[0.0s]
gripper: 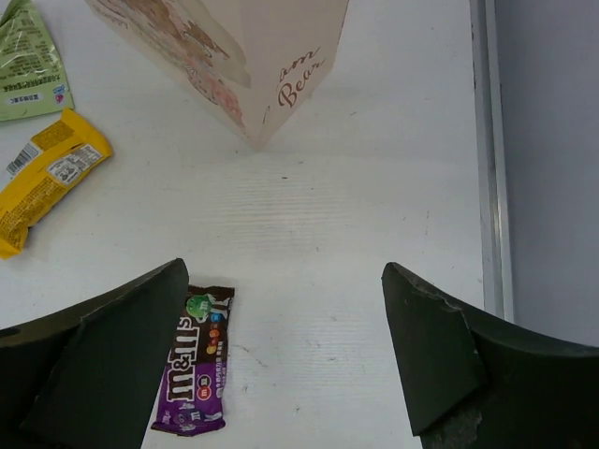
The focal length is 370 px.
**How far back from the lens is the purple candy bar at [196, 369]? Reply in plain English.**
The range from the camera to the purple candy bar at [196, 369] is 31.5 centimetres.

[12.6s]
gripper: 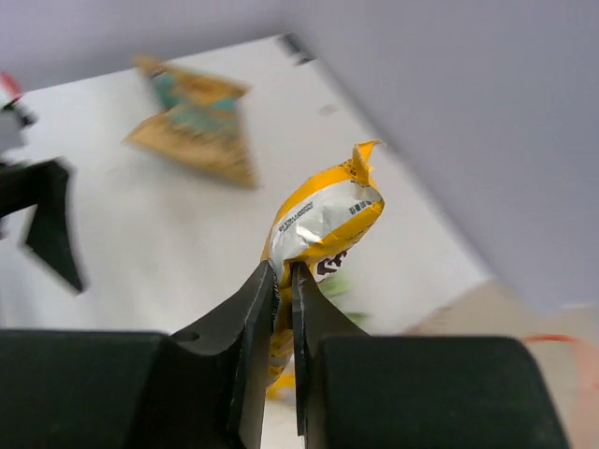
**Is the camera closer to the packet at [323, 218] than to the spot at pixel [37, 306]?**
yes

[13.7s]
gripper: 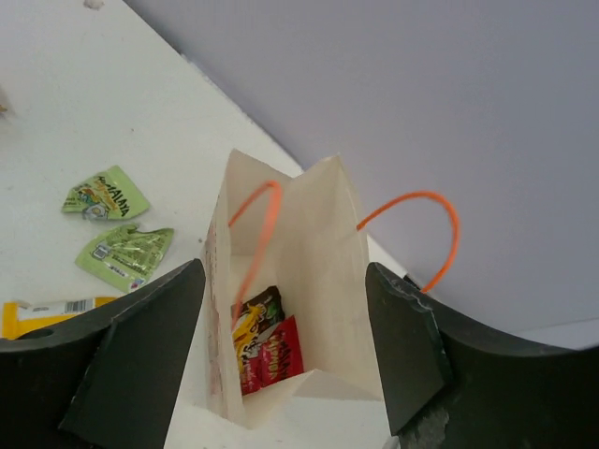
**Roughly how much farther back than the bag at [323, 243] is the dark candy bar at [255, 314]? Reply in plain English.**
Behind the bag at [323, 243], at a greater camera distance, sits the dark candy bar at [255, 314], by 11.4 centimetres.

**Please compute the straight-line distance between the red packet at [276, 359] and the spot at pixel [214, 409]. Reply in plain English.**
Measured point to point, the red packet at [276, 359] and the spot at pixel [214, 409] are 9.3 centimetres apart.

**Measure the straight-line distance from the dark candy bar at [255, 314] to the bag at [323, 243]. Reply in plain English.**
The dark candy bar at [255, 314] and the bag at [323, 243] sit about 17.3 centimetres from each other.

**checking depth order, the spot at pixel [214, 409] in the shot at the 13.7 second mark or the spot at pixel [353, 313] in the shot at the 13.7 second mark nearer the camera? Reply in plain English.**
Of the spot at pixel [214, 409] in the shot at the 13.7 second mark and the spot at pixel [353, 313] in the shot at the 13.7 second mark, nearest the camera position is the spot at pixel [353, 313] in the shot at the 13.7 second mark.

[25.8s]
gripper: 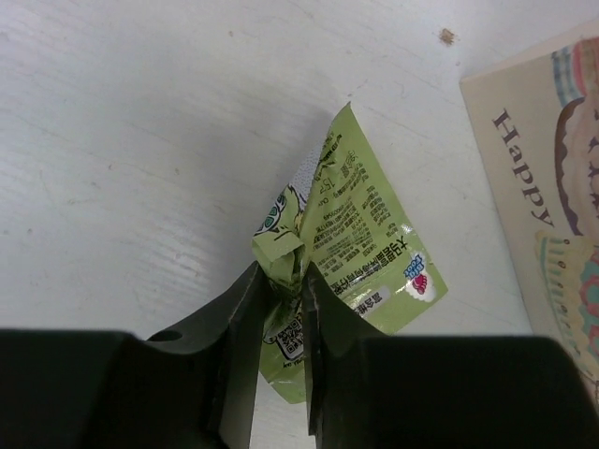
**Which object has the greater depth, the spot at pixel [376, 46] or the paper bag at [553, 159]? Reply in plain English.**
From the camera's viewpoint, the farther of the spot at pixel [376, 46] and the paper bag at [553, 159] is the spot at pixel [376, 46].

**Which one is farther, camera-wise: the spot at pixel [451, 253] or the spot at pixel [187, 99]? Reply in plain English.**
Of the two, the spot at pixel [451, 253] and the spot at pixel [187, 99], the farther is the spot at pixel [451, 253].

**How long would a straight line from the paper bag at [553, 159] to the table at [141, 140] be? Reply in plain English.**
Between the paper bag at [553, 159] and the table at [141, 140], the distance is 14.6 centimetres.

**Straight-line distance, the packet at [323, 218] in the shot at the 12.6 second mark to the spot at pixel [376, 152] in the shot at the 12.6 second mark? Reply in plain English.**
The packet at [323, 218] in the shot at the 12.6 second mark and the spot at pixel [376, 152] in the shot at the 12.6 second mark are 64.6 centimetres apart.

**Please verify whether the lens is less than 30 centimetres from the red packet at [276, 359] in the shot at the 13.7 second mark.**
no

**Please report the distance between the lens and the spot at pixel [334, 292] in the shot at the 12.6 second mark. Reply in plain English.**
The image puts the spot at pixel [334, 292] in the shot at the 12.6 second mark at a depth of 57.1 centimetres.

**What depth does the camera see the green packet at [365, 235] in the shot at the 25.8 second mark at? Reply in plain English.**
The camera sees the green packet at [365, 235] in the shot at the 25.8 second mark at a depth of 15.4 centimetres.

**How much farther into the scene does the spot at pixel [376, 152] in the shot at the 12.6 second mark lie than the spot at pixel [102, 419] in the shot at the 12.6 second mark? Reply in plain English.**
Seen from the camera, the spot at pixel [376, 152] in the shot at the 12.6 second mark lies further off than the spot at pixel [102, 419] in the shot at the 12.6 second mark by about 70.9 centimetres.

